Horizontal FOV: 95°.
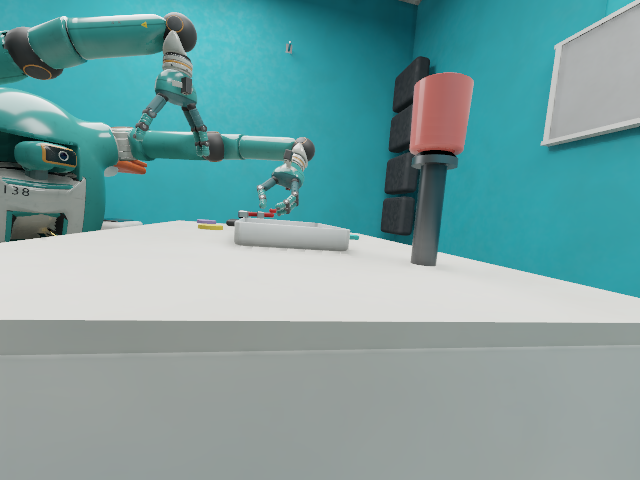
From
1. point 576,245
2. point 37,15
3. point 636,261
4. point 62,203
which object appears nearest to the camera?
point 62,203

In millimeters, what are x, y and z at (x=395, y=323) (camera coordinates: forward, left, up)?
(135, -35, -38)

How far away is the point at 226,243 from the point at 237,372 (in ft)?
0.90

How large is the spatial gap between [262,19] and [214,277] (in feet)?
10.87

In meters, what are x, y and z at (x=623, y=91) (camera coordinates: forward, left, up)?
(1.203, -1.242, 0.608)

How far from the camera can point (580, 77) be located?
1.37 m

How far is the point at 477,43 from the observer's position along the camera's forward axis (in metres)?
2.12

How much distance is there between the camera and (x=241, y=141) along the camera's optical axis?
902 millimetres

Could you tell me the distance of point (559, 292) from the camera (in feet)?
0.77

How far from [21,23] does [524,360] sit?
12.493 ft

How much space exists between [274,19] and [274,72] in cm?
47.3

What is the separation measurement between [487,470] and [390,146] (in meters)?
3.09

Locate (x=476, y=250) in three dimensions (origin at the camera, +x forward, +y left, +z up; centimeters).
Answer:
(200.3, -106.6, -7.2)

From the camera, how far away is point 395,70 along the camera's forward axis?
9.967ft

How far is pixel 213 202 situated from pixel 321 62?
172.5 centimetres

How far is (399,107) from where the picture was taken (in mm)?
2880

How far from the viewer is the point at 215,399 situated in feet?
0.40

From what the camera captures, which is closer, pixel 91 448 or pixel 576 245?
pixel 91 448

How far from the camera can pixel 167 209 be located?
8.939ft

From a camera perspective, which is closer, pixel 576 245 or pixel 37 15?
pixel 576 245

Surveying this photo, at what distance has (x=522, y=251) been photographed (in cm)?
165.7

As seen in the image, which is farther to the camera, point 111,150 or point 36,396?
point 111,150

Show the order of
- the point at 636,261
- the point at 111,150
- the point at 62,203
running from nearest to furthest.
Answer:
1. the point at 62,203
2. the point at 111,150
3. the point at 636,261
